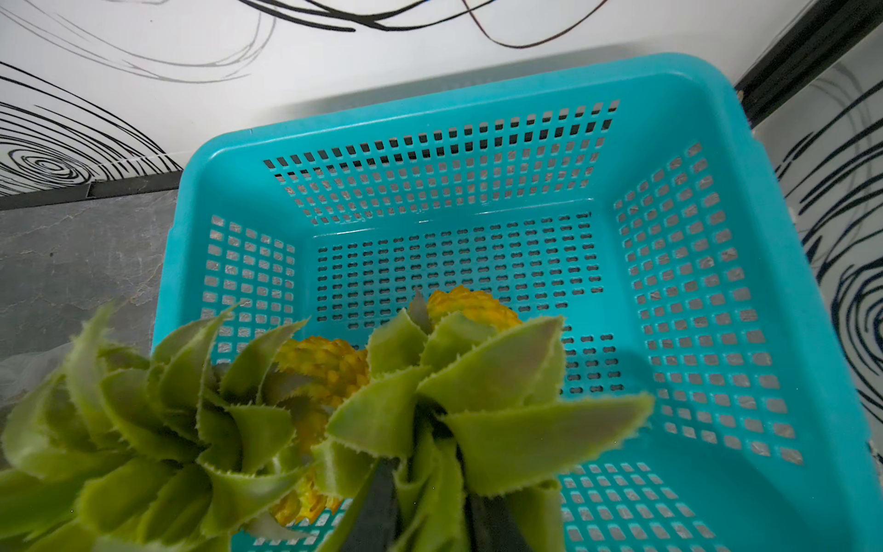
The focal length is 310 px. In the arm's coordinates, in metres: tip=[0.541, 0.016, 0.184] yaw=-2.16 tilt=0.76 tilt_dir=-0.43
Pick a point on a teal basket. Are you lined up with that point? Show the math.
Teal basket: at (581, 192)
Where the gripper would land if lowered straight down: (434, 450)
Error right in the image ≈ 0.106 m
Error up in the image ≈ 0.162 m
Image right, in the arm's axes = (cos(yaw), sin(yaw)) = (cos(-2.16), sin(-2.16)) = (-0.556, -0.831)
Image up, in the arm's axes = (-sin(yaw), cos(yaw)) = (0.831, -0.556)
Move = error right · image right + error up · image up = 0.106 · (-0.556, -0.831) + 0.162 · (0.831, -0.556) = (0.076, -0.178) m
Goal = tip + move = (0.541, 0.016) + (0.076, -0.178) = (0.617, -0.162) m
Length of the move = √(0.076² + (-0.178)²) = 0.194 m
Lined up (within 0.02 m)? 0.194 ≥ 0.02, so no
